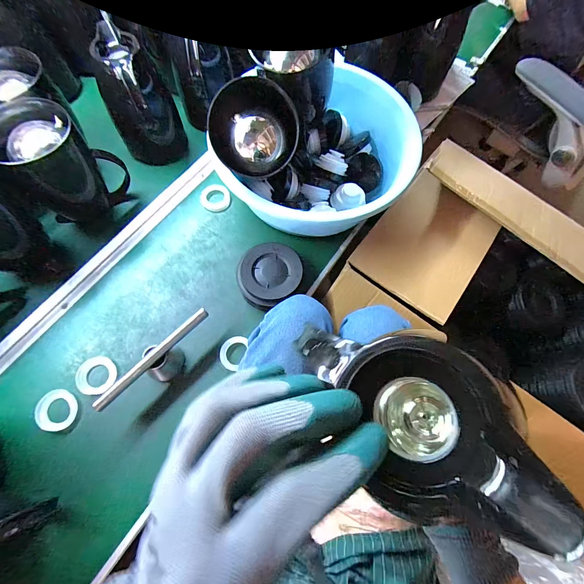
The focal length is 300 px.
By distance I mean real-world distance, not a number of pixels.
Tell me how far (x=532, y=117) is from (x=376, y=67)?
0.706 m

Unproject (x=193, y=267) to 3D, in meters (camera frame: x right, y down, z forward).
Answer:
(-0.188, -0.047, 0.579)

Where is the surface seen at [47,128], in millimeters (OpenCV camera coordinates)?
(-392, -263, 488)

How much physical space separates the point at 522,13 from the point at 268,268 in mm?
1072

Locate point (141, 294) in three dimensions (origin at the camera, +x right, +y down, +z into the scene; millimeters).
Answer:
(-276, 5, 559)

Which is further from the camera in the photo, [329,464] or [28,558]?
[28,558]

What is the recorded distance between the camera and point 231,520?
0.116 metres

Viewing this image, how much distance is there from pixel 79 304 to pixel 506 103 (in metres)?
1.414

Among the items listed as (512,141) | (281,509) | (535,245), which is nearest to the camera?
(281,509)

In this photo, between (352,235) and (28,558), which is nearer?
(28,558)

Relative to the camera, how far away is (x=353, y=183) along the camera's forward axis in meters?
0.610

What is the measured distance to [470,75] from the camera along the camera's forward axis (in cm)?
81.6

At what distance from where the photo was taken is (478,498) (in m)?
0.279

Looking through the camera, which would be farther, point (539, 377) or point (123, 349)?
point (539, 377)

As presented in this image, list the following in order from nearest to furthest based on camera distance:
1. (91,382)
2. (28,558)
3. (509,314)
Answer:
(28,558) → (91,382) → (509,314)

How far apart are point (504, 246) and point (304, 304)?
50.2 centimetres

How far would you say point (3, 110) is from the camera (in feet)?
1.582

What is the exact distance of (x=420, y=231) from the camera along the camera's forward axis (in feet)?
1.966

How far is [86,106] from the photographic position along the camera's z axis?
0.708 m

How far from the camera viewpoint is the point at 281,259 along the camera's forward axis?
0.549m

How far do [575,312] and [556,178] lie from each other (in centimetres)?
78.3

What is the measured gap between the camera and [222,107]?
43.0cm

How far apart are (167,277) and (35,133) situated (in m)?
0.298
